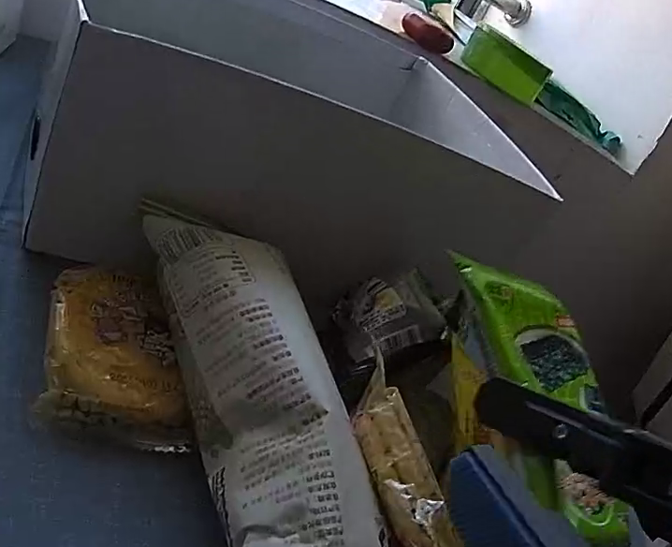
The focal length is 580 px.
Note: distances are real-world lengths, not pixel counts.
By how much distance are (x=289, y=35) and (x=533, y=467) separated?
1.152ft

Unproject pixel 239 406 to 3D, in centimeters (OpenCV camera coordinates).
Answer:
(-3.4, 4.8, 20.1)

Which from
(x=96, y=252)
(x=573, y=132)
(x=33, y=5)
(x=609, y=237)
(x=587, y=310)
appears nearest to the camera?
(x=96, y=252)

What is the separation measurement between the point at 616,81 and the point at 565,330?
2.380 feet

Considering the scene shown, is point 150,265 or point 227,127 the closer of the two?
point 227,127

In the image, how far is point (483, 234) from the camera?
333 millimetres

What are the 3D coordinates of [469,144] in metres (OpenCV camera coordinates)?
(0.101, -0.093, 0.412)

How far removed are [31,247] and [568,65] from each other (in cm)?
92.8

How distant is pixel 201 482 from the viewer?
8.38 inches

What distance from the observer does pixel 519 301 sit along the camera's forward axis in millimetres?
252

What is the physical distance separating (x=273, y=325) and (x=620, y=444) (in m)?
0.129

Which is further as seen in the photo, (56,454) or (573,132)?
(573,132)

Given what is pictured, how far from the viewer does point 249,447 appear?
0.640 feet

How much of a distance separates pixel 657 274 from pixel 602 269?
0.482ft

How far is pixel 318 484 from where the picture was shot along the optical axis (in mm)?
177

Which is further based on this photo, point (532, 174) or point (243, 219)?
point (532, 174)

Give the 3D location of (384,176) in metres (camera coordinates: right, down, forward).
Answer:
(0.025, -0.047, 0.281)

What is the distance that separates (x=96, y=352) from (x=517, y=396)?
0.526ft

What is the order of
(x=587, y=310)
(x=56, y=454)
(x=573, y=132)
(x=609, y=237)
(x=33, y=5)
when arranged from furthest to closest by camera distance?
(x=587, y=310), (x=609, y=237), (x=573, y=132), (x=33, y=5), (x=56, y=454)

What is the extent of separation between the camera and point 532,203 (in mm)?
329

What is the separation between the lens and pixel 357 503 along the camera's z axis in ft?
0.569

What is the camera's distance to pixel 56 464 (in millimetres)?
184

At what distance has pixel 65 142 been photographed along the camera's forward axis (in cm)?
21.9
